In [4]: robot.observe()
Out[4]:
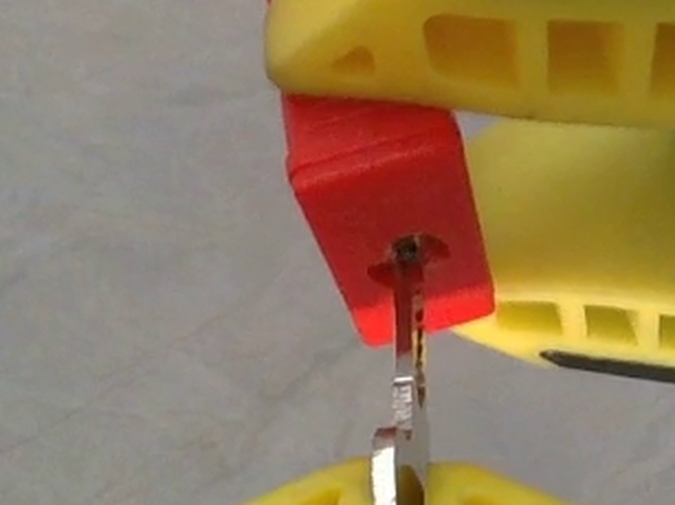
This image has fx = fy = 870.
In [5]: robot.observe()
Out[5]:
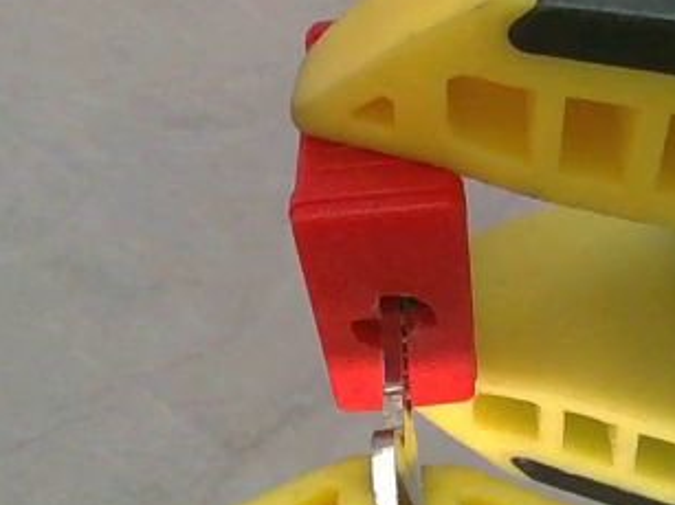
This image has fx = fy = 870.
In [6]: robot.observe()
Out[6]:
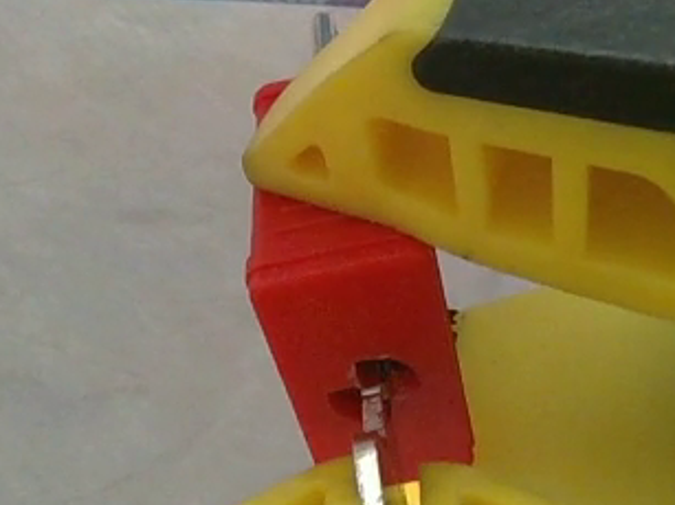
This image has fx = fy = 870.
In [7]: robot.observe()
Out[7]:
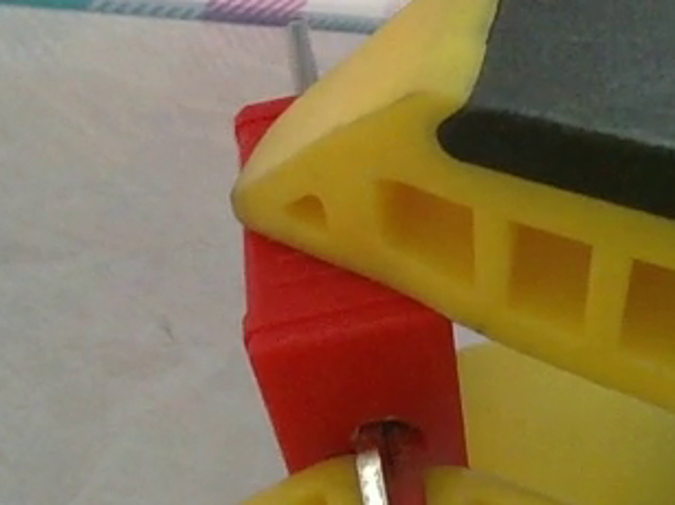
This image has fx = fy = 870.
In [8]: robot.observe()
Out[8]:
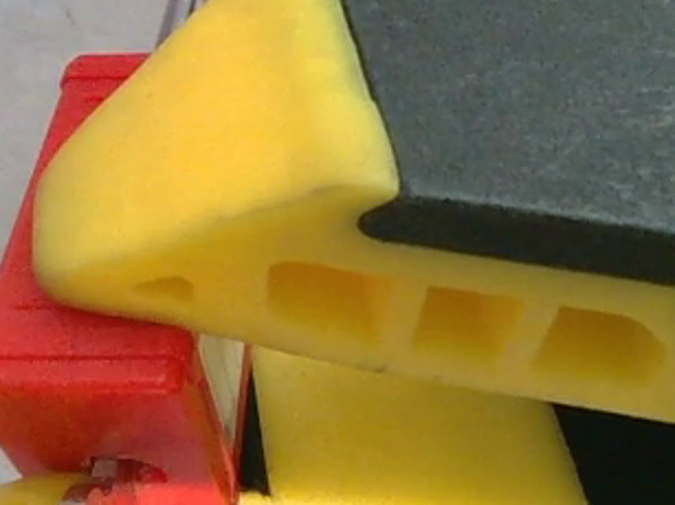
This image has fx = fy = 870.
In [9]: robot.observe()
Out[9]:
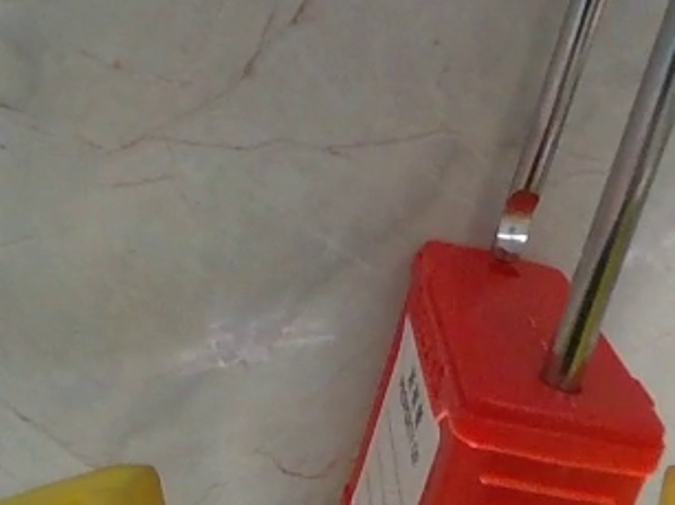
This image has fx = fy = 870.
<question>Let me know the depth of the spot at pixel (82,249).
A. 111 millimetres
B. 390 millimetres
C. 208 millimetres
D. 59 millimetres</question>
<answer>A.</answer>
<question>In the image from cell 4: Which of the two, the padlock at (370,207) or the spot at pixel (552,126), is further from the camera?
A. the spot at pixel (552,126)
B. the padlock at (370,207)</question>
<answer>A.</answer>
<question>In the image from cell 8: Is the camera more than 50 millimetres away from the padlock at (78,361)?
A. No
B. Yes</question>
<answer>B.</answer>
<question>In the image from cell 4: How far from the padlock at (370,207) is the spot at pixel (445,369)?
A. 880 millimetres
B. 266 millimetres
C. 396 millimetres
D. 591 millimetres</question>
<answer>B.</answer>
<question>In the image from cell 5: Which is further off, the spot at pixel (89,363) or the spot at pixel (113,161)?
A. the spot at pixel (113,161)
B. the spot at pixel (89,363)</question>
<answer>A.</answer>
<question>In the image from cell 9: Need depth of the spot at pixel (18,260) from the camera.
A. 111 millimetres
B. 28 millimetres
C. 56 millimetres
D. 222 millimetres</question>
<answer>A.</answer>
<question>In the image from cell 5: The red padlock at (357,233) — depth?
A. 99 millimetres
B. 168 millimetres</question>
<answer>A.</answer>
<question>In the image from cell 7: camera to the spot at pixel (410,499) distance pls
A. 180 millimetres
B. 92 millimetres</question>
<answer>B.</answer>
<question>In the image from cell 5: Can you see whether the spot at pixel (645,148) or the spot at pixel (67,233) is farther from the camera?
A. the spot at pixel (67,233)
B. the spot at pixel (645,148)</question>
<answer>A.</answer>
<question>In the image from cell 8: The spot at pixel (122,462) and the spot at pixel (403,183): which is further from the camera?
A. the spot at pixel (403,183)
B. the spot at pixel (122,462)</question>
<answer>B.</answer>
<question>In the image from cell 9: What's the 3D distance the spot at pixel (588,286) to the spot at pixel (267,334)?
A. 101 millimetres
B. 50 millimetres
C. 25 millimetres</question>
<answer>B.</answer>
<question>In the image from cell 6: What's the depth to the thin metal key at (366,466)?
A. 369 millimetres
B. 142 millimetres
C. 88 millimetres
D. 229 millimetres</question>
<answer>C.</answer>
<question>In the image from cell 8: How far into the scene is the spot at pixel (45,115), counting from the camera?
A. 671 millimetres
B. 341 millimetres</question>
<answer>B.</answer>
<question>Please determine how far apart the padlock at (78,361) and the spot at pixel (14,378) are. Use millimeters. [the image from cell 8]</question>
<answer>5 millimetres</answer>
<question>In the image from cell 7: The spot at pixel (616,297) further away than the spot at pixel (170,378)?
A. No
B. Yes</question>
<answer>A.</answer>
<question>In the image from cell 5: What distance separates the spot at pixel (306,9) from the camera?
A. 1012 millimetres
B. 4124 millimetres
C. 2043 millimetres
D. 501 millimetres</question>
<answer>D.</answer>
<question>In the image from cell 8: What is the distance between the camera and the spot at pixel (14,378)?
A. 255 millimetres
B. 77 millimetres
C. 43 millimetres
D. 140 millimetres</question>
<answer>B.</answer>
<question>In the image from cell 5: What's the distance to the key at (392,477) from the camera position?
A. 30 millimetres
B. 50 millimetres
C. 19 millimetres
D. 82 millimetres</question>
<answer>D.</answer>
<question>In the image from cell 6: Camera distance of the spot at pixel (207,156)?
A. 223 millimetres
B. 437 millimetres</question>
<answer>B.</answer>
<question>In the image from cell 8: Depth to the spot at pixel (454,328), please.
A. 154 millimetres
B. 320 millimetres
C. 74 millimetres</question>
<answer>C.</answer>
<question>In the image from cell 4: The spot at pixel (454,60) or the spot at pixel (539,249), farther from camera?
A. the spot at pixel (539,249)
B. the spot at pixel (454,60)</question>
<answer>A.</answer>
